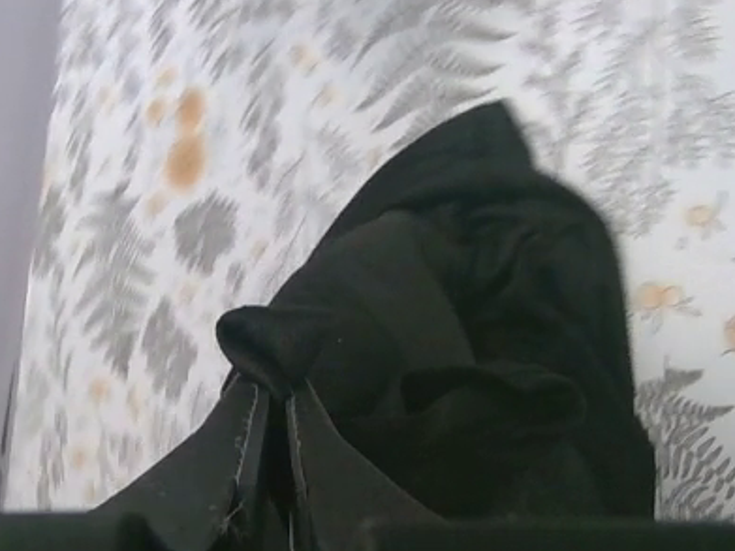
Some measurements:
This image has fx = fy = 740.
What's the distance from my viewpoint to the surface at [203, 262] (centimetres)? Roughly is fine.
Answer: 52 cm or so.
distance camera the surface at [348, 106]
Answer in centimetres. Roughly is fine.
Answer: It's about 47 cm away.
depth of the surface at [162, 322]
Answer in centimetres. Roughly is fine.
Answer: It's roughly 53 cm from the lens.
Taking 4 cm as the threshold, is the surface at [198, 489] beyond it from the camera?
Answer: Yes.
